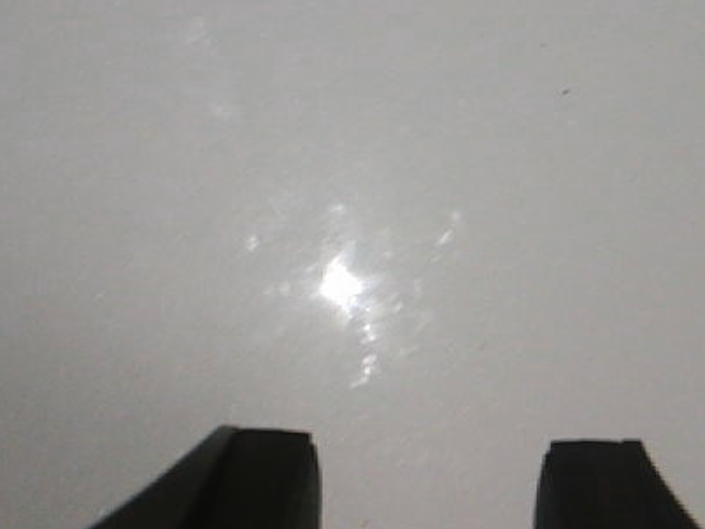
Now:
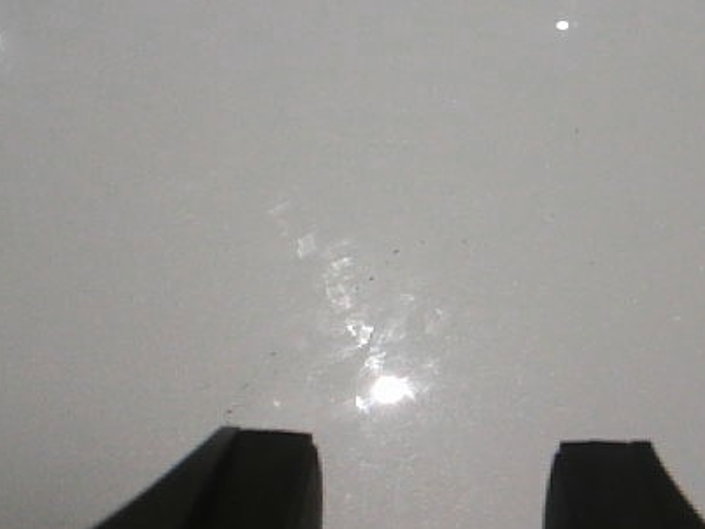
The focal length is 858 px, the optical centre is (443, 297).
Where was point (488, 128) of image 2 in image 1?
[373, 355]
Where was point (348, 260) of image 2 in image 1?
out of view
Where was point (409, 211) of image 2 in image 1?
hidden
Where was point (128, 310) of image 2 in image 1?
out of view
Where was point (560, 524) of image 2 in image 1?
on the gripper
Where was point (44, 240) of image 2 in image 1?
out of view
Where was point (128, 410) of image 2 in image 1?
out of view
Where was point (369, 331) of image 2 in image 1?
out of view
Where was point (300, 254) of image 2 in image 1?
out of view
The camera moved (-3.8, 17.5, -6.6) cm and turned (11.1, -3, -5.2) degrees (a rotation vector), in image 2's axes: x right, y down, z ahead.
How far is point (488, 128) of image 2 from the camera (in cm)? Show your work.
Match in image 1: (373, 355)
Lens distortion: small
With the camera's turn undone = (373, 355) rotated by (-11.1, 3, 5.2) degrees = (404, 521)
Disparity in y = 521 - 128 = 393 px
Pixels from centre = 521 - 297 = 224 px
Depth = (focal length * move down - pixels from centre * move ahead) / disparity = (858 * 17.5 - 224 * (-6.6)) / 393 = (15015 - (-1478.4)) / 393 = 16493.4 / 393 = 42.0 cm
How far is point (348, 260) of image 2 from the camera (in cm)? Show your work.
Match in image 1: out of view, so can't triangulate
Depth ~ 37.1 cm
